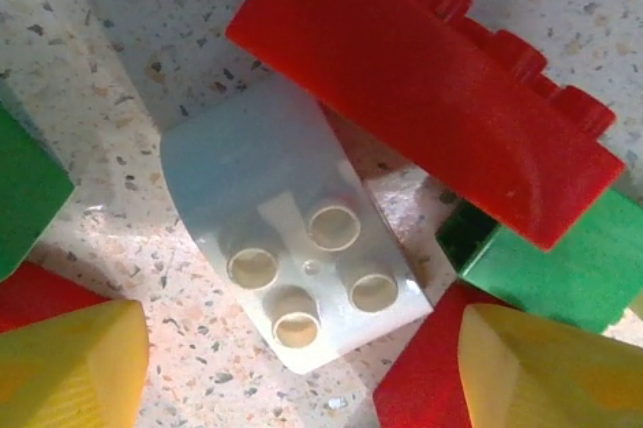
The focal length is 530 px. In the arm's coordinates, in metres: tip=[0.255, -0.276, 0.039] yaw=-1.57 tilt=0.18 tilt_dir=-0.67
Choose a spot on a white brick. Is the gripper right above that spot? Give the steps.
White brick: at (288, 240)
Going straight down, the gripper lands at: (298, 306)
Error right in the picture ≈ -0.001 m
Error up in the picture ≈ 0.014 m
Picture right, in the arm's axes = (cos(yaw), sin(yaw)) = (cos(-1.57), sin(-1.57)) = (0.001, -1.000)
Picture up, in the arm's axes = (-sin(yaw), cos(yaw)) = (1.000, 0.001)
Move = error right × picture right + error up × picture up = -0.001 × (0.001, -1.000) + 0.014 × (1.000, 0.001) = (0.014, 0.001) m
Target = tip + move = (0.255, -0.276) + (0.014, 0.001) = (0.269, -0.275) m
Length of the move = √(0.014² + 0.001²) = 0.014 m
Lined up (within 0.02 m)? 0.014 < 0.02, so yes
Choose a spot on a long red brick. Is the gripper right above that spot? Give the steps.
Long red brick: at (426, 89)
Going straight down, the gripper lands at: (298, 306)
Error right in the picture ≈ 0.018 m
Error up in the picture ≈ 0.044 m
Picture right, in the arm's axes = (cos(yaw), sin(yaw)) = (cos(-1.57), sin(-1.57)) = (0.001, -1.000)
Picture up, in the arm's axes = (-sin(yaw), cos(yaw)) = (1.000, 0.001)
Move = error right × picture right + error up × picture up = 0.018 × (0.001, -1.000) + 0.044 × (1.000, 0.001) = (0.044, -0.018) m
Target = tip + move = (0.255, -0.276) + (0.044, -0.018) = (0.299, -0.294) m
Length of the move = √(0.044² + (-0.018)²) = 0.048 m
Lined up (within 0.02 m)? 0.048 ≥ 0.02, so no
